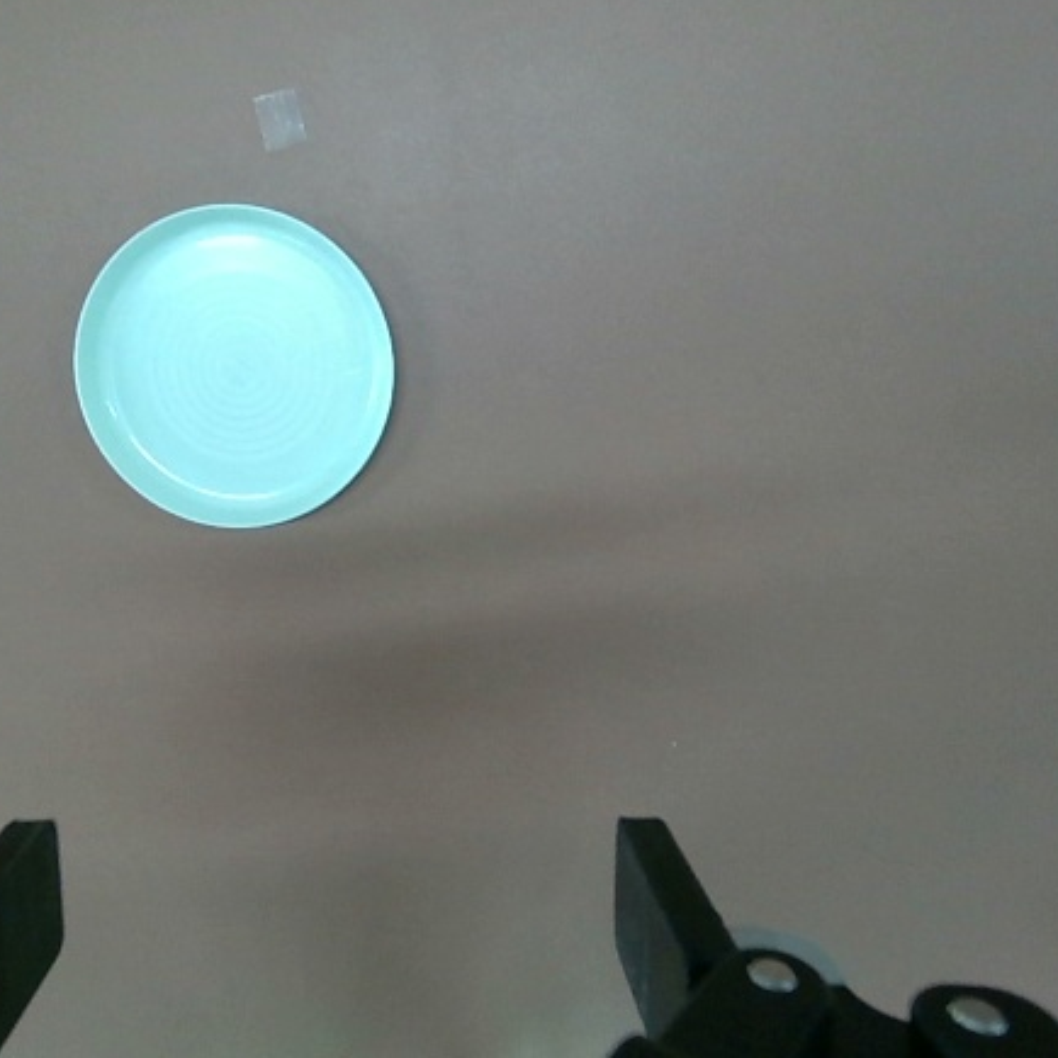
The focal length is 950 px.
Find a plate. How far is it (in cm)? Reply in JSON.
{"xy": [232, 353], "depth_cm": 55.0}
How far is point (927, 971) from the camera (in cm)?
60.3
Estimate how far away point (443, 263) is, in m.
0.537
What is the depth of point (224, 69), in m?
0.523
